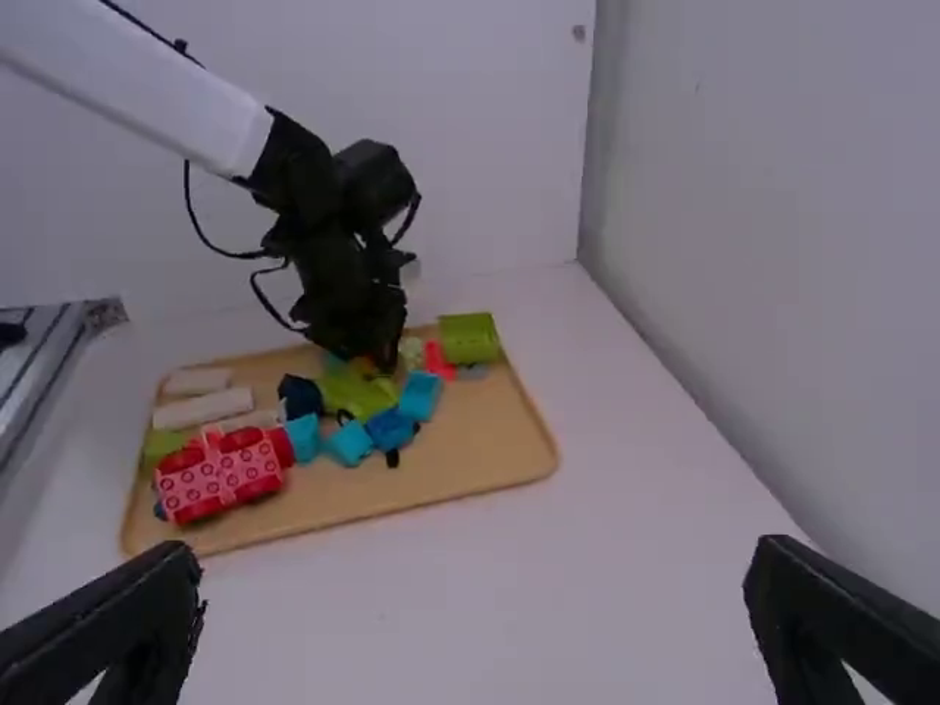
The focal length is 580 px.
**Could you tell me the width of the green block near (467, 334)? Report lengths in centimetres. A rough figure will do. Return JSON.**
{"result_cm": 6}

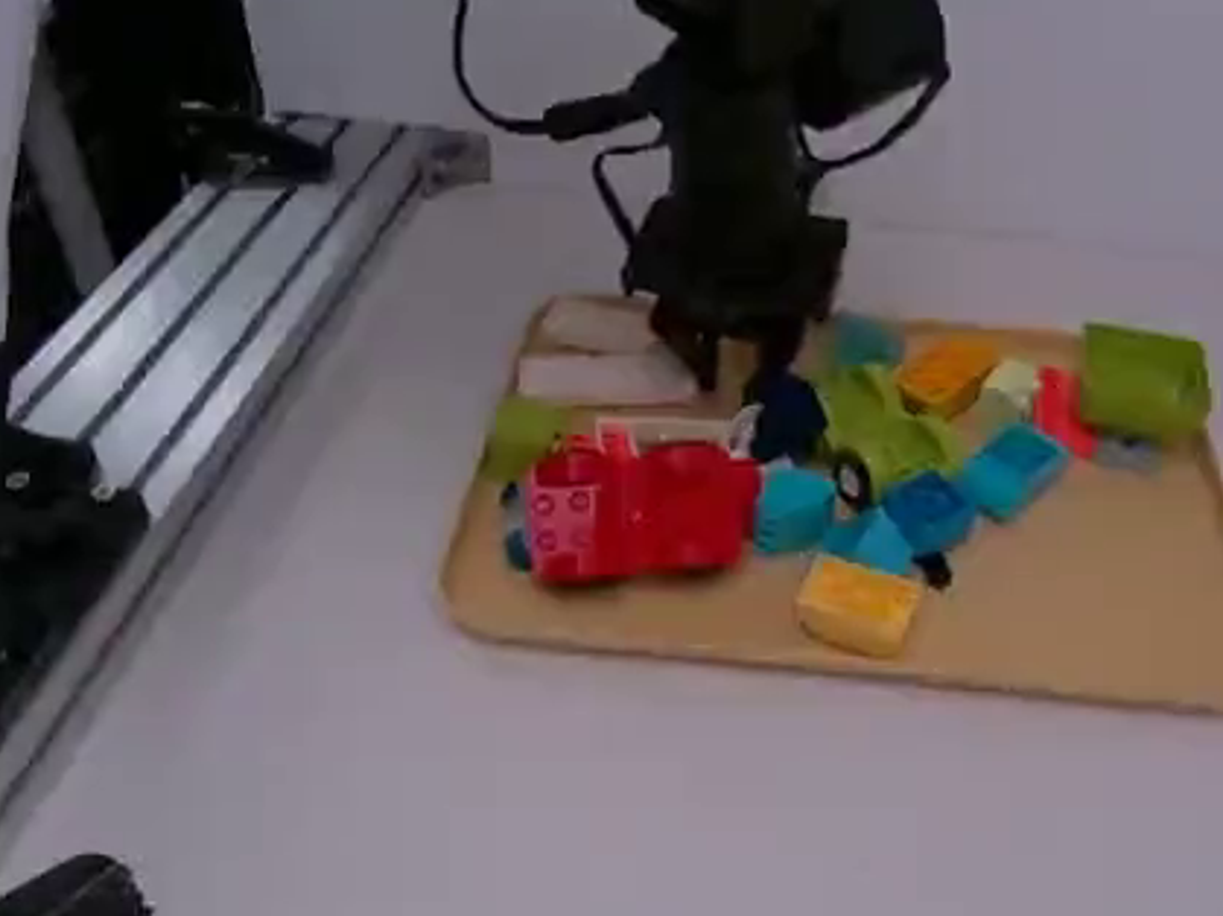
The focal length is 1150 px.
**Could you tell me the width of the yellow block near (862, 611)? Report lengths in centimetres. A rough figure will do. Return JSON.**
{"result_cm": 5}

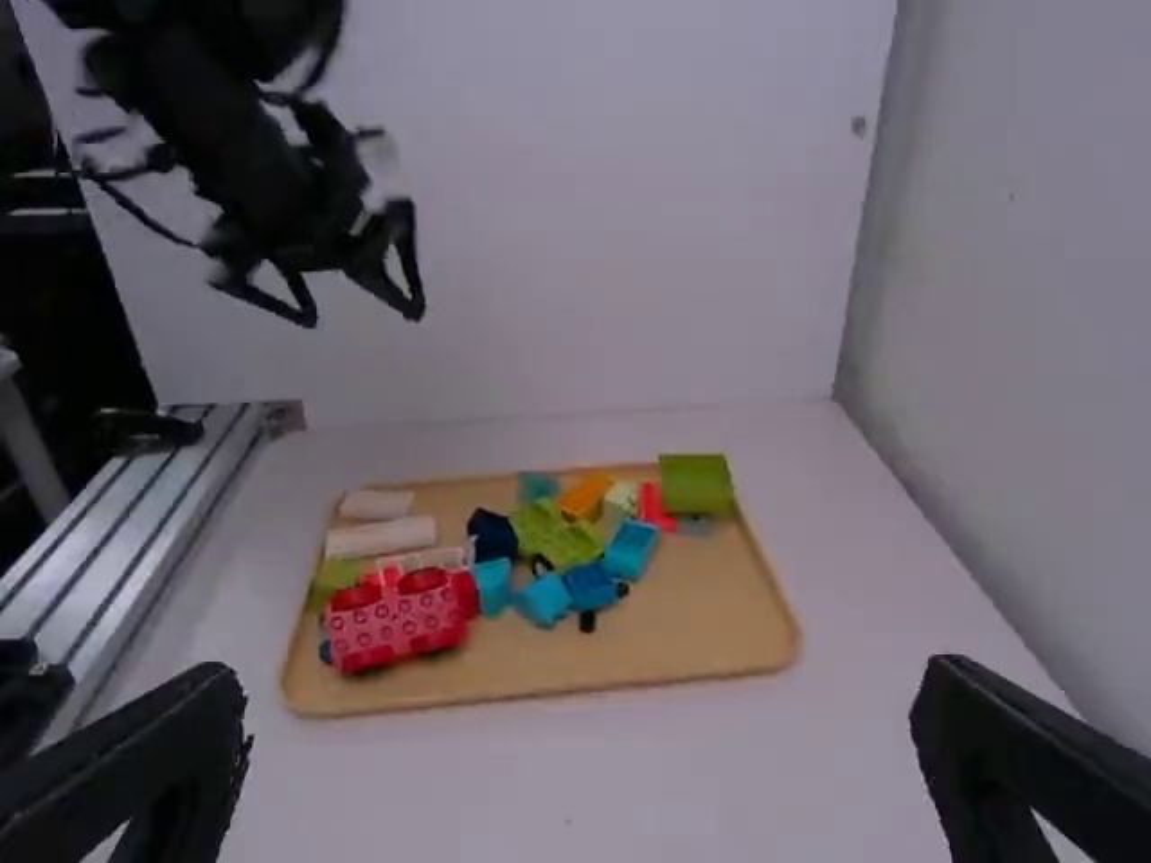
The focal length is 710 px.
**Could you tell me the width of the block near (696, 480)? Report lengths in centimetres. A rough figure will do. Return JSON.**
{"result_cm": 6}

